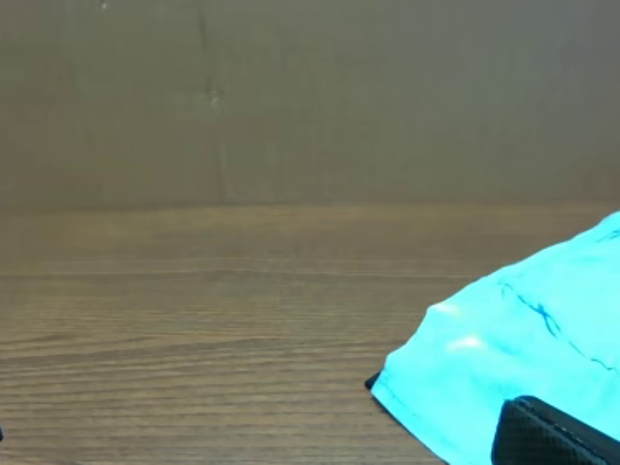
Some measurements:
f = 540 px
The estimated depth of the blue cloth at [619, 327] from the camera is 366 millimeters.
With respect to the gripper tips, the lateral displacement of the blue cloth is 256 millimeters to the right.
